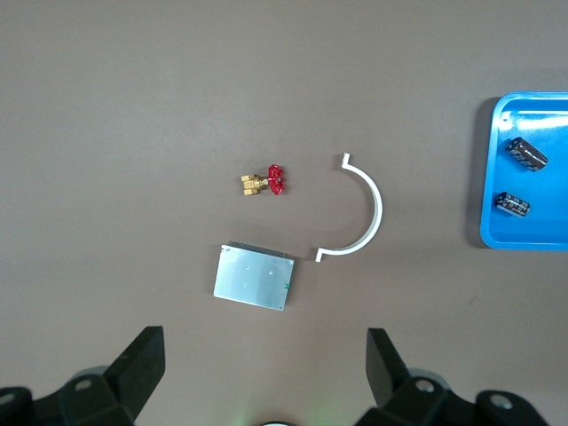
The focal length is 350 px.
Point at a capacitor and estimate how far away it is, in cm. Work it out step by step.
Pixel: (527, 153)
Opposite edges: (509, 141), (543, 167)
Apparent span = sqrt((543 - 509)**2 + (167 - 141)**2) = 43 px
Actual span ~ 6.9 cm
Distance from the camera = focal length * actual span / apparent span = 350 * 6.9 / 43 = 56.2 cm
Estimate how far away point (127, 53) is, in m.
0.595
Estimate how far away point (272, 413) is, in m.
0.698
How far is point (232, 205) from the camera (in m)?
0.633
